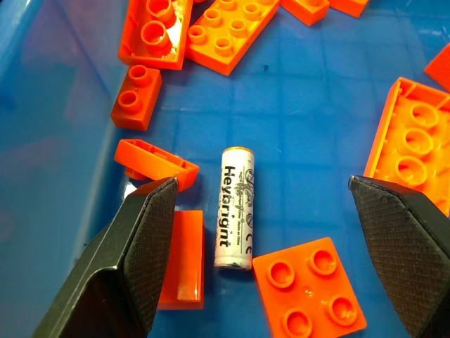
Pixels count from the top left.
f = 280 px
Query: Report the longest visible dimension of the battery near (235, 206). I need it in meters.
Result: 0.051 meters
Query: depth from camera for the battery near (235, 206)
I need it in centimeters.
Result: 11.2 centimeters
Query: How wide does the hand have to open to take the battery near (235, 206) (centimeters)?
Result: 1.4 centimeters
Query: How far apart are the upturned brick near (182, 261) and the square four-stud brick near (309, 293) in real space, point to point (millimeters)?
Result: 47 millimeters
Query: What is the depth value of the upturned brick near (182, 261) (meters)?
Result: 0.103 meters
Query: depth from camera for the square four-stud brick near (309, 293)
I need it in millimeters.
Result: 99 millimeters
